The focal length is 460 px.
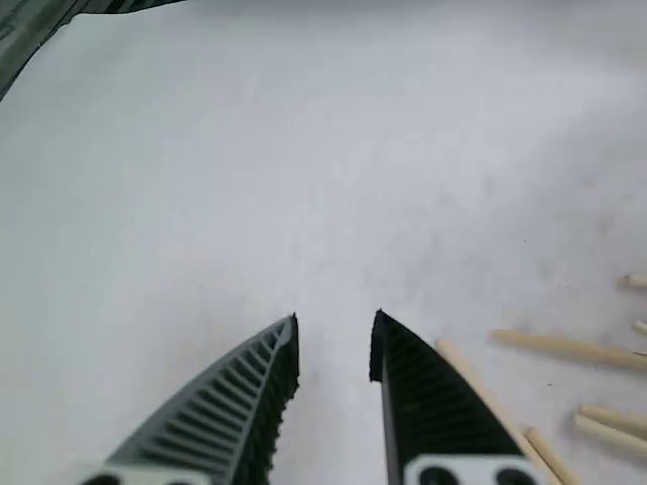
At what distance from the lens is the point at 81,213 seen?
1.080ft

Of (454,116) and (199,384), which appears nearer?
(199,384)

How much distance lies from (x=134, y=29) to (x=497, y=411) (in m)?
0.482

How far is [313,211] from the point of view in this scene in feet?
0.869

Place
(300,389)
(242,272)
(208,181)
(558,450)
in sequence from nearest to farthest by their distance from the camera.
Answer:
(558,450) → (300,389) → (242,272) → (208,181)

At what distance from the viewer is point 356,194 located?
263 millimetres

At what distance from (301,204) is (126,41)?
1.042 ft

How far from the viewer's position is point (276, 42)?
0.375 meters

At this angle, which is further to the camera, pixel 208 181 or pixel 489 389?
pixel 208 181

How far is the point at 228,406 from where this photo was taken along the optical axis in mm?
94

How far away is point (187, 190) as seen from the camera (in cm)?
30.8

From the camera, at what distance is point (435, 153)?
0.862 feet

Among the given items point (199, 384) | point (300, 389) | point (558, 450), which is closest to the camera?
point (199, 384)

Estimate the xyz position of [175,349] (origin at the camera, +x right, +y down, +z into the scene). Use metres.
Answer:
(-0.078, 0.056, 0.242)

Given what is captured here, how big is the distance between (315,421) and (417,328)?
61 mm

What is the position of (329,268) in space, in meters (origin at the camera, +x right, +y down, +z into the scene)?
(0.003, 0.013, 0.241)

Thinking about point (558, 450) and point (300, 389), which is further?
point (300, 389)

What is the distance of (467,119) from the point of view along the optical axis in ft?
0.881

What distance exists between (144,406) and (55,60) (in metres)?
0.428

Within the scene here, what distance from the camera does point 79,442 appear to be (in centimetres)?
22.9

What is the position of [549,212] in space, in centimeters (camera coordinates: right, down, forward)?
(10.9, -1.5, 22.1)

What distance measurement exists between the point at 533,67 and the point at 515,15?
54 millimetres

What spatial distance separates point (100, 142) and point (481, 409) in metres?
0.370
